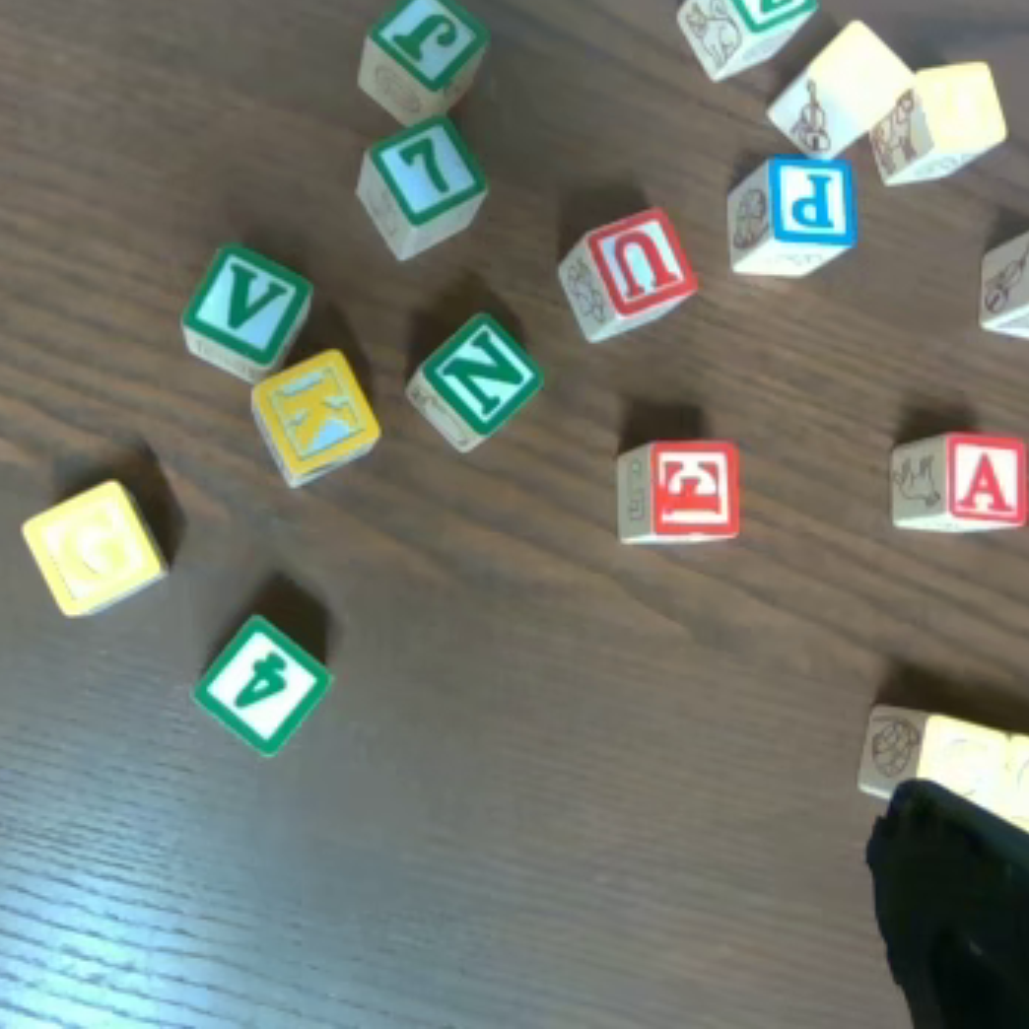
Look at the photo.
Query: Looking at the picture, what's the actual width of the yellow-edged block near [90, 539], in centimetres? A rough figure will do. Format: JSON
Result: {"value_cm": 3}
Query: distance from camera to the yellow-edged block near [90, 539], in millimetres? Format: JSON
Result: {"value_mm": 274}
